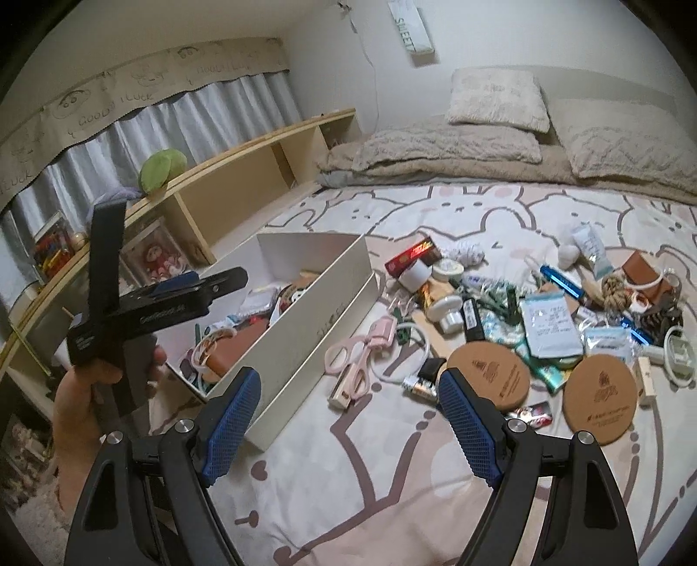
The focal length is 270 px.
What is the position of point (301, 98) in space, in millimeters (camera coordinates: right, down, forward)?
(-284, -1164, 1219)

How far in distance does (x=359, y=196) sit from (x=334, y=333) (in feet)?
2.099

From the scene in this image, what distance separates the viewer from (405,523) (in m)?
0.170

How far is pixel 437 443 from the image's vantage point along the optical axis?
0.757 ft

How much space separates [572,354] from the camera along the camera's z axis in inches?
8.39

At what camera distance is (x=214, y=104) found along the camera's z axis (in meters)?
0.848

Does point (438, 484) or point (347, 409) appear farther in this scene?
point (347, 409)

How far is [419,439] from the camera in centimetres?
24.1

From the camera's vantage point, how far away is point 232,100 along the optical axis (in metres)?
0.916

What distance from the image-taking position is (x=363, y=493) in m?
0.206

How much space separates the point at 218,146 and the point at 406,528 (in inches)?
51.44

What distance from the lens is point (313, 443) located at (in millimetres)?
269

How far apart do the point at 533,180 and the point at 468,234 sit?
1.288ft

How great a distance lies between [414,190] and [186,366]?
763 millimetres

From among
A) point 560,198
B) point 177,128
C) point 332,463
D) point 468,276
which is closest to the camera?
point 332,463

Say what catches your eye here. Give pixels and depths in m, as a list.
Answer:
- black-and-red lighter [533,412]: 0.201 m

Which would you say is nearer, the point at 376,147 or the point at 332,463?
the point at 332,463

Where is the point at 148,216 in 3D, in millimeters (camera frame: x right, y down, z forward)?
(-576, -238, 581)
